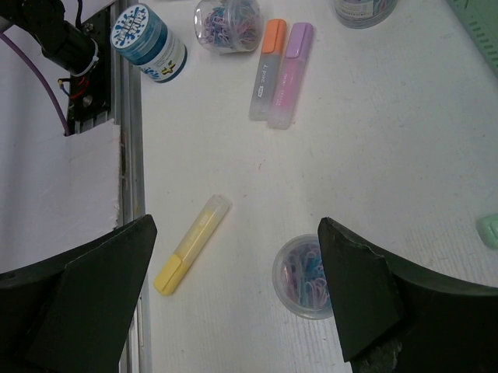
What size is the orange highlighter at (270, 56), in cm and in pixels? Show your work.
Actual span: about 11.4 cm
Opposite edges: (258, 120), (278, 18)
Span in pixels = sqrt((278 - 258)^2 + (120 - 18)^2) = 104 px
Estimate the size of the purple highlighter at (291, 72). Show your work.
Actual span: about 11.4 cm
Opposite edges: (277, 128), (305, 22)
Span in pixels = sqrt((305 - 277)^2 + (128 - 22)^2) = 110 px
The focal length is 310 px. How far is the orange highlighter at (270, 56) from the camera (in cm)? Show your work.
Depth = focal length * actual span / span in pixels = 310 * 11.4 / 104 = 34.0 cm
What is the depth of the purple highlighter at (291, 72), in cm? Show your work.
Depth = focal length * actual span / span in pixels = 310 * 11.4 / 110 = 32.1 cm
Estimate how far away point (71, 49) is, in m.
0.437
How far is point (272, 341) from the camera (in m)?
0.268
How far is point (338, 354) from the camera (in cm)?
24.3
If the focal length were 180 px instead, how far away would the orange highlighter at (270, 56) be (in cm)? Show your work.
Depth = focal length * actual span / span in pixels = 180 * 11.4 / 104 = 19.7 cm
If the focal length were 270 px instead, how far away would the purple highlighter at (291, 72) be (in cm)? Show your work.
Depth = focal length * actual span / span in pixels = 270 * 11.4 / 110 = 28.0 cm
